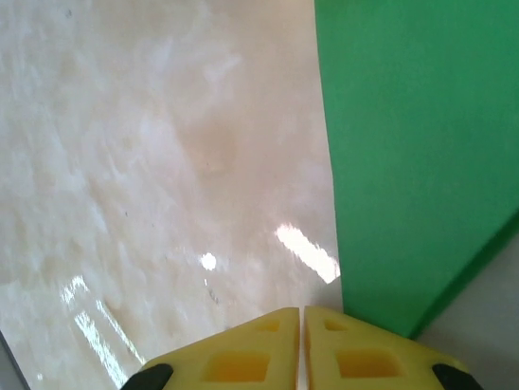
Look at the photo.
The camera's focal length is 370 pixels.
required lateral move for the paper at pixel <454, 123>: right
